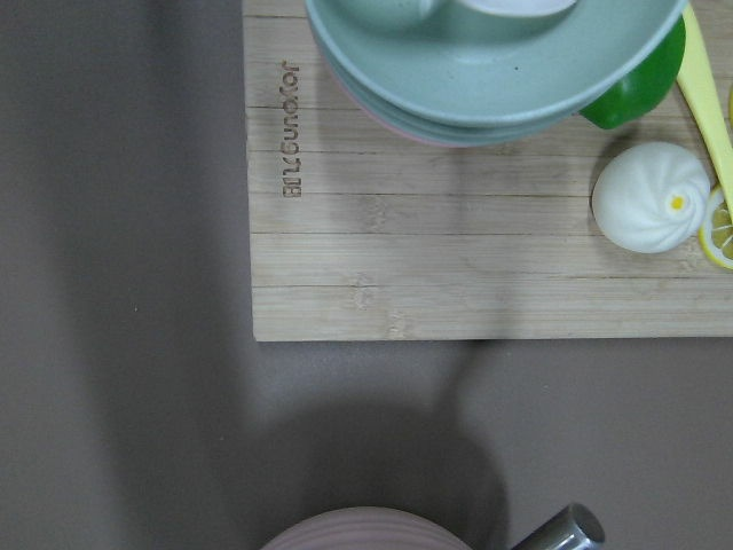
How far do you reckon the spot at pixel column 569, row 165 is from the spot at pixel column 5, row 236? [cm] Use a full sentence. distance from the spot at pixel column 569, row 165 to the spot at pixel column 5, row 236 is roughly 32.5 cm
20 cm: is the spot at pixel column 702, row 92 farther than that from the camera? yes
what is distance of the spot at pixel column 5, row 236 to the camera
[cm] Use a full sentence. Looking through the camera, the spot at pixel column 5, row 236 is about 30.3 cm away.
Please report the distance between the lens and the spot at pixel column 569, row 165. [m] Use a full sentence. The camera is separated from the spot at pixel column 569, row 165 by 0.300 m.
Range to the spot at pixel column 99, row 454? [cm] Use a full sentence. In this image, the depth of the spot at pixel column 99, row 454 is roughly 33.1 cm.
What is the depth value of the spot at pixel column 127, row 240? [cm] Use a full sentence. The range from the camera to the spot at pixel column 127, row 240 is 30.7 cm.
